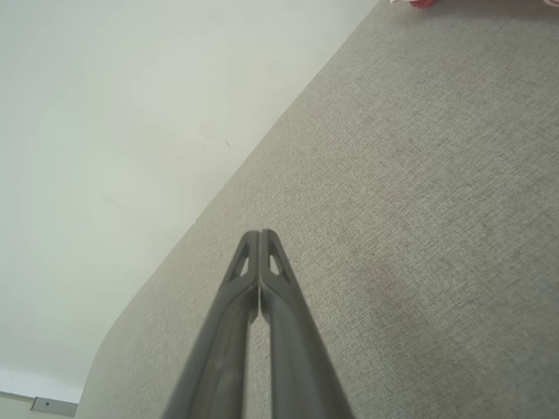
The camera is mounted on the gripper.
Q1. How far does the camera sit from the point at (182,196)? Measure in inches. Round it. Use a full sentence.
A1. From the lens, the point at (182,196) is about 25 inches away.

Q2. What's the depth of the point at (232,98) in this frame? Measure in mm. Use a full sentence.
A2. From the lens, the point at (232,98) is about 563 millimeters away.

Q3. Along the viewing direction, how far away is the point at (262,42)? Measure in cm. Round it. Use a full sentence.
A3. Looking through the camera, the point at (262,42) is about 53 centimeters away.

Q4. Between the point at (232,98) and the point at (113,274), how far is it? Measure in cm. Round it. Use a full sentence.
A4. From the point at (113,274) to the point at (232,98) it is 52 centimeters.

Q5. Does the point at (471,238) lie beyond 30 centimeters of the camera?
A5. no

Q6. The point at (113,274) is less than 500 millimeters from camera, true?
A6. no

